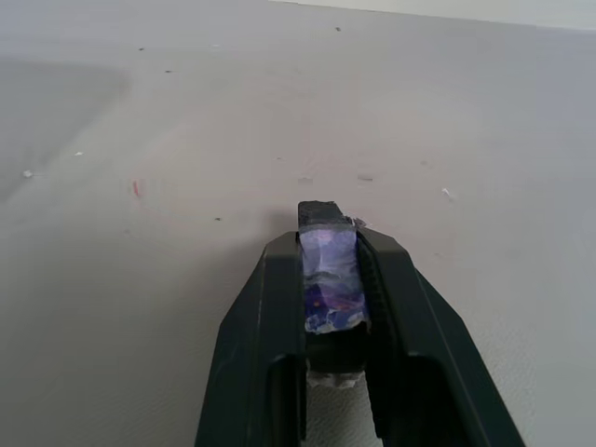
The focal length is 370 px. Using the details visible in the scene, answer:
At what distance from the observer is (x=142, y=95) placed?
0.17m

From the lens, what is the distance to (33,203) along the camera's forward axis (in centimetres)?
12.8

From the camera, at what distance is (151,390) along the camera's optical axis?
84 millimetres

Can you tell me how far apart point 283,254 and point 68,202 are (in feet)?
0.31

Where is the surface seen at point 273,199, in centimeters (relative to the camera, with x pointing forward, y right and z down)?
(13.4, -0.7, -0.9)

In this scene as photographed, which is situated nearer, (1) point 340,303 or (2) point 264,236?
(1) point 340,303

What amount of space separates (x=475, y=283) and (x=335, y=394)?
0.06m

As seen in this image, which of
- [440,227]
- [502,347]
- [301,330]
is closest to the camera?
[301,330]

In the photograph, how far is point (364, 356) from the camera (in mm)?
74

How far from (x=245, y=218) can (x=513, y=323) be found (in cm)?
9.0

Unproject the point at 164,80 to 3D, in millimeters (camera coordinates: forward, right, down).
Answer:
(185, -65, -72)

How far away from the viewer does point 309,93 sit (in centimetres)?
18.4

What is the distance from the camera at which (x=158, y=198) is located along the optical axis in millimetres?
135

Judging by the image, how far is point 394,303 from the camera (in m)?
0.06

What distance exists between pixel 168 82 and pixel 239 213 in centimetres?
9.8

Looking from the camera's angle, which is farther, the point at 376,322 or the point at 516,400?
the point at 516,400

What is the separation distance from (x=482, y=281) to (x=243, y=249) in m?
0.08

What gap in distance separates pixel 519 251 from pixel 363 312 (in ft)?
0.27

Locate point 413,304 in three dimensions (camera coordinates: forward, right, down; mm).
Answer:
(65, 21, 14)

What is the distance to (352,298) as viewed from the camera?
75mm

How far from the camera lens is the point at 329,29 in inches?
9.33

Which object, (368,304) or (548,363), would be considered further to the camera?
(548,363)

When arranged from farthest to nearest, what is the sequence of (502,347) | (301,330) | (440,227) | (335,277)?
(440,227) → (502,347) → (335,277) → (301,330)
